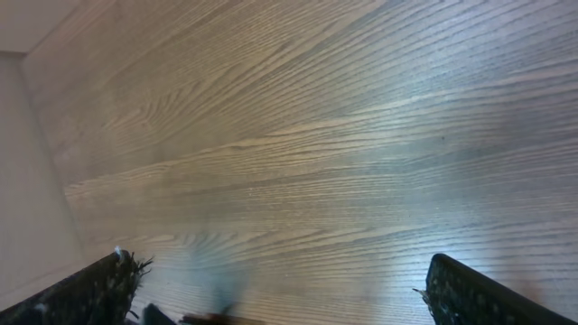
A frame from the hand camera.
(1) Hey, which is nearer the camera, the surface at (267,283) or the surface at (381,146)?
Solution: The surface at (381,146) is closer.
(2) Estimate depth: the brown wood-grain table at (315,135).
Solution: Roughly 42.9 centimeters from the viewpoint.
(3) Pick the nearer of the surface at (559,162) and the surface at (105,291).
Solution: The surface at (105,291) is in front.
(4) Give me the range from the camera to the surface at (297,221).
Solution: Depth: 47.5 centimeters.
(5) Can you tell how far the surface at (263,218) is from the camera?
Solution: Close to 51.0 centimeters.
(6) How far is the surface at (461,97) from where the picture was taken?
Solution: Around 32.9 centimeters.
